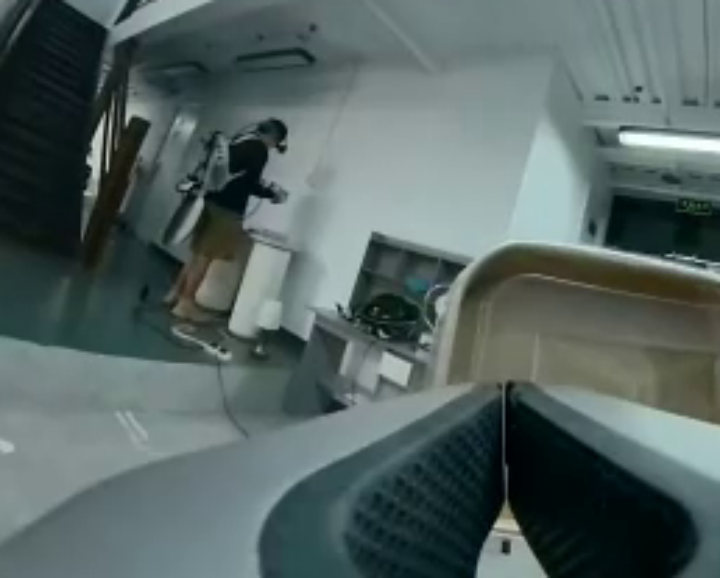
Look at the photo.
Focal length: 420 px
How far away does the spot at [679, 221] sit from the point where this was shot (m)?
4.150
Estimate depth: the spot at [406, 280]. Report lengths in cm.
304.3
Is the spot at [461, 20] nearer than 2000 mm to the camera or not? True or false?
false
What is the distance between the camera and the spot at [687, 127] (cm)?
254.5
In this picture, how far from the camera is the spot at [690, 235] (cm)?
405.7
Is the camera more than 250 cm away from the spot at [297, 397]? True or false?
true
